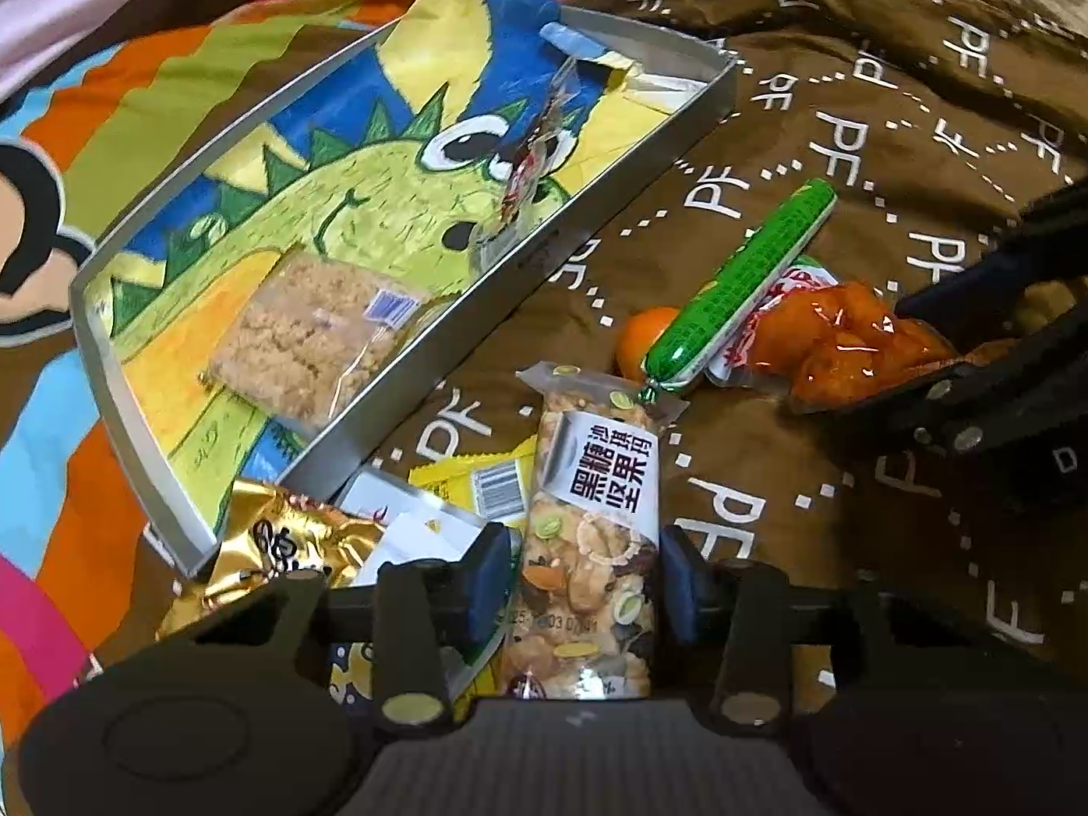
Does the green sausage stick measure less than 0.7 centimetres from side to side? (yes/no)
no
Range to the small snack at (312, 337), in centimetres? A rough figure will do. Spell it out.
twenty-two centimetres
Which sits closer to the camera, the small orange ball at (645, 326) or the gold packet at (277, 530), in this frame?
the gold packet
